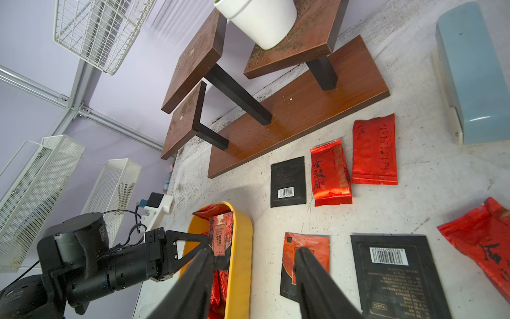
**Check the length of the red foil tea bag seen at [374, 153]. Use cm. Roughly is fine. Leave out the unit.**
10

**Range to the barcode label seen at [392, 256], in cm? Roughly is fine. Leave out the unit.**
21

